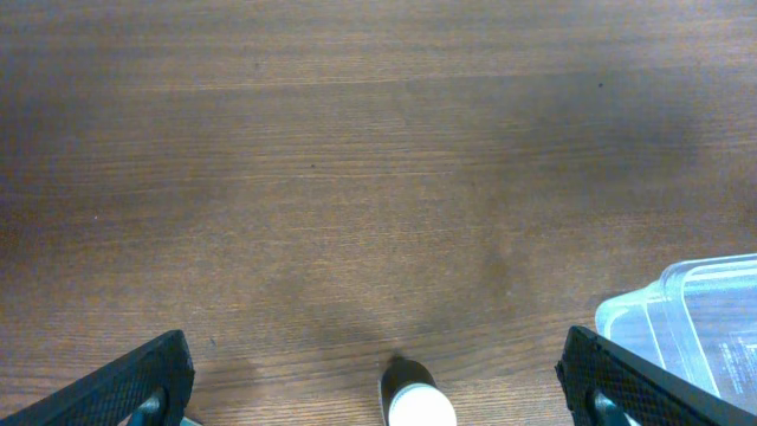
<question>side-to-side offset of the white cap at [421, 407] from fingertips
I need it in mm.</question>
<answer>20 mm to the right</answer>
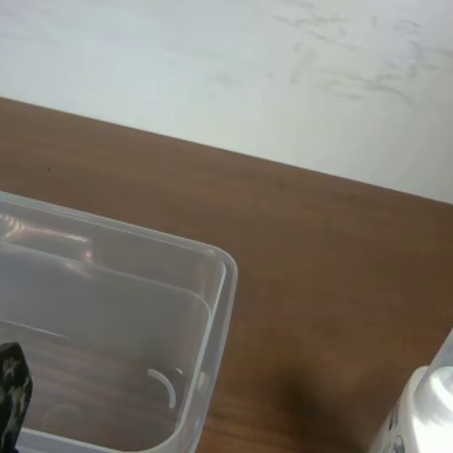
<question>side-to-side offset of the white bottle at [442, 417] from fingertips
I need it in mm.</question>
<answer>80 mm to the right</answer>
